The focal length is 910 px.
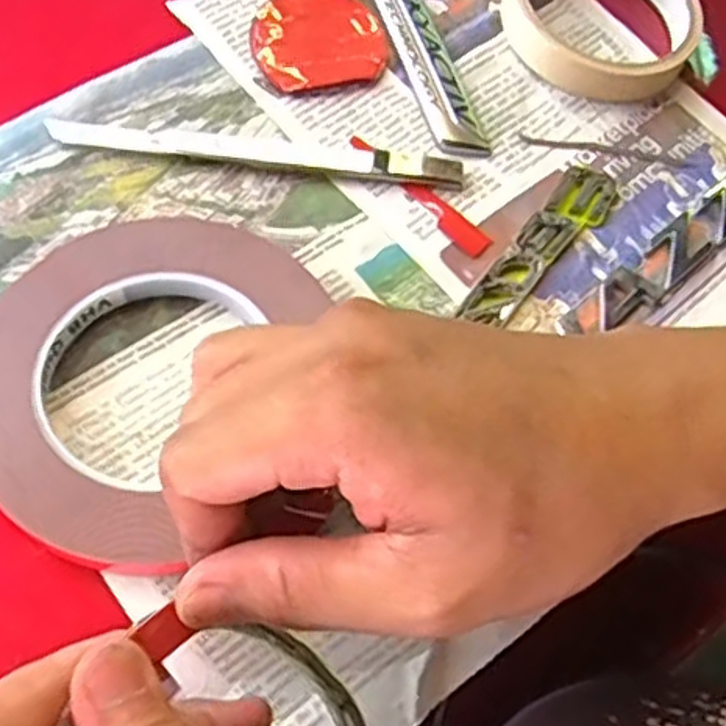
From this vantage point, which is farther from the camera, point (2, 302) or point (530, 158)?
point (530, 158)

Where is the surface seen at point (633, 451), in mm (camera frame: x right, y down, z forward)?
(67, 22, 226)

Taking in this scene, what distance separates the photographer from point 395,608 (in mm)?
221

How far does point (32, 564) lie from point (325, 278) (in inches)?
5.55

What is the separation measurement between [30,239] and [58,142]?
1.70 inches

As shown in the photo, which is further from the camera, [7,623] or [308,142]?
[308,142]

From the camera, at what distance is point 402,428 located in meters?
0.210

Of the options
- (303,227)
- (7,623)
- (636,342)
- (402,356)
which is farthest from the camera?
(303,227)

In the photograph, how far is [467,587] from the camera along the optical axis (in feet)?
0.712

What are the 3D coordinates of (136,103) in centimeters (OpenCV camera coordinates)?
(-9.3, -10.6, 36.9)

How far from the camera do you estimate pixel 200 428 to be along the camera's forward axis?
228mm

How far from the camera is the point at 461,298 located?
0.345 m

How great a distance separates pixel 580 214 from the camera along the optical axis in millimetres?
362

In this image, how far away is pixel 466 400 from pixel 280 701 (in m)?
0.134

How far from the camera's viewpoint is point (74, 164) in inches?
13.97

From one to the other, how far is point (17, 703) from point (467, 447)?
0.120 metres

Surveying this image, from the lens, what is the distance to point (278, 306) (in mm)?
323

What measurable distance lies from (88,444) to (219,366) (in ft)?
0.231

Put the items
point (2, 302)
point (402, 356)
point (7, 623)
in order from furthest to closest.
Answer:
point (2, 302) > point (7, 623) > point (402, 356)

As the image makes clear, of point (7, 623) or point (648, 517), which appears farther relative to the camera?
point (7, 623)

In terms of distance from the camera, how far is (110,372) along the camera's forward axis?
1.050ft

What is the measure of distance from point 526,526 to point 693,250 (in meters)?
0.192

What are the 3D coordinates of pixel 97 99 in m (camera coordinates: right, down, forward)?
(-0.108, -0.108, 0.368)
